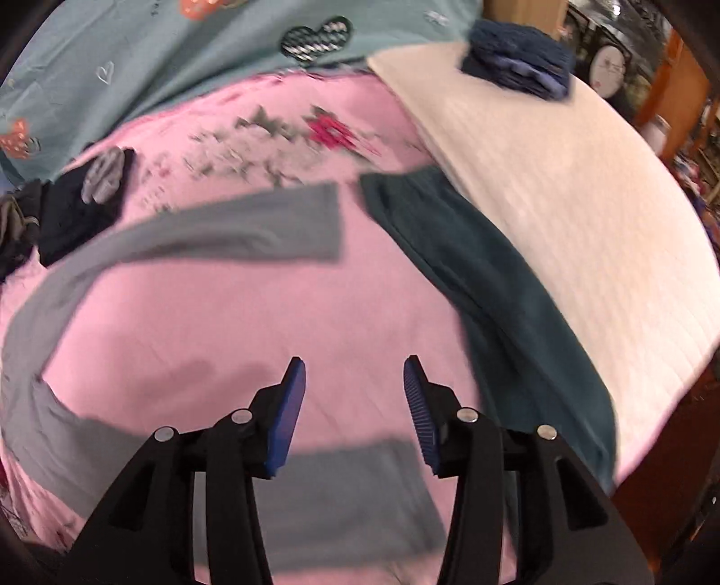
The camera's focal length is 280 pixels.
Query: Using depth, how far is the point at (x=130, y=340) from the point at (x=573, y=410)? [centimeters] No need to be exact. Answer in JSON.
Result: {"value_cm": 41}
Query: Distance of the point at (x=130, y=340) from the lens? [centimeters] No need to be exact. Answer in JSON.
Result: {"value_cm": 21}
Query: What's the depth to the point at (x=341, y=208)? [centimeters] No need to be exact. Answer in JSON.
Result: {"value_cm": 29}
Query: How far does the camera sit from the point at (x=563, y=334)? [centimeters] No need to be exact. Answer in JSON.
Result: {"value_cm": 18}
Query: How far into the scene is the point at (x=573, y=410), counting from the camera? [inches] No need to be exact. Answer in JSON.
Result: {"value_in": 6}
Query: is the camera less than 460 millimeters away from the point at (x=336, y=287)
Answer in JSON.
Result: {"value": true}
